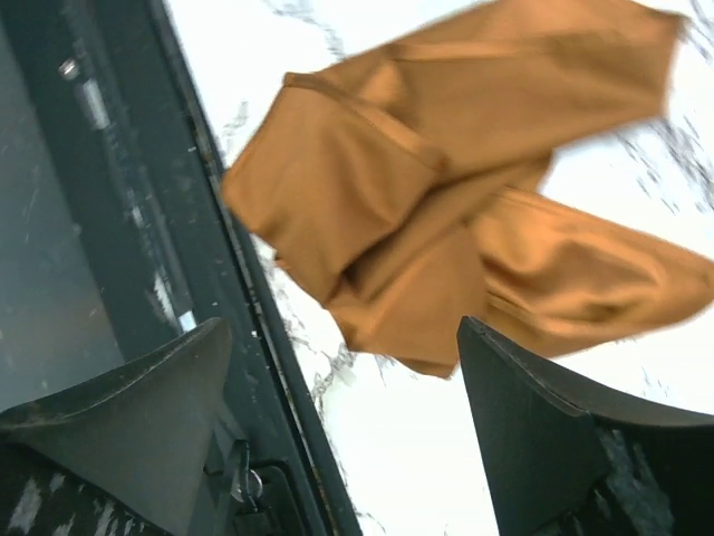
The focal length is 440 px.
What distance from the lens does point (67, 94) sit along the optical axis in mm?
324

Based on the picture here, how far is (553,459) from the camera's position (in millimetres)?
78

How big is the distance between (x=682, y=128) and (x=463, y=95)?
0.113 meters

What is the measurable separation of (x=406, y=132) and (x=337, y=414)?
0.197m

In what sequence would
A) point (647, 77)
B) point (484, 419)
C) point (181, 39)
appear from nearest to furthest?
1. point (484, 419)
2. point (647, 77)
3. point (181, 39)

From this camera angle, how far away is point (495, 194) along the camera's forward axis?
0.798 feet

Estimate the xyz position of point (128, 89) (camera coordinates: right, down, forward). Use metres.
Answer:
(-0.166, -0.130, 0.312)

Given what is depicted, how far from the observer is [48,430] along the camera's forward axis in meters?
0.064

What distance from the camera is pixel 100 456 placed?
0.077 metres

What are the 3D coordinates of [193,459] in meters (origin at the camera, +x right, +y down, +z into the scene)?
(-0.045, 0.051, 0.117)

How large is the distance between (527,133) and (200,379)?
0.204m

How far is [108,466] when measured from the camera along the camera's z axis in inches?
3.11

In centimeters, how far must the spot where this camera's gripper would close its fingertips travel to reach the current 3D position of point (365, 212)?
8.0

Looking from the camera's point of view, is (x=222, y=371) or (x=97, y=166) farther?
(x=97, y=166)

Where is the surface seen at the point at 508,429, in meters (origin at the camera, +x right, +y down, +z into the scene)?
(0.035, 0.037, 0.102)

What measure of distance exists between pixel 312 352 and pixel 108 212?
0.190 meters

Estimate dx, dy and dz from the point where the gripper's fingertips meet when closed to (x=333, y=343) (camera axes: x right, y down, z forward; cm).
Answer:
(-1.2, 3.0, 14.8)

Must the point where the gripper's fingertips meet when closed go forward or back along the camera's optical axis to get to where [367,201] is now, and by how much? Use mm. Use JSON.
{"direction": "forward", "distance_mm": 64}

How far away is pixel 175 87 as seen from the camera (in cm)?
30.3

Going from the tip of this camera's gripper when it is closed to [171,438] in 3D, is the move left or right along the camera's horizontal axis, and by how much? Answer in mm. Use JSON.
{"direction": "left", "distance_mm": 39}

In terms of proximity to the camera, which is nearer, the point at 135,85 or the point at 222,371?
the point at 222,371

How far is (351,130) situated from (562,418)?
0.171m

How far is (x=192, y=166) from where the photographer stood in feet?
1.015

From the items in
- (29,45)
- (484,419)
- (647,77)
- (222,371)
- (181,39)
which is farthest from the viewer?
(29,45)

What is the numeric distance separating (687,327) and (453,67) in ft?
0.630

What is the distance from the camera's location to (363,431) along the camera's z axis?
302mm
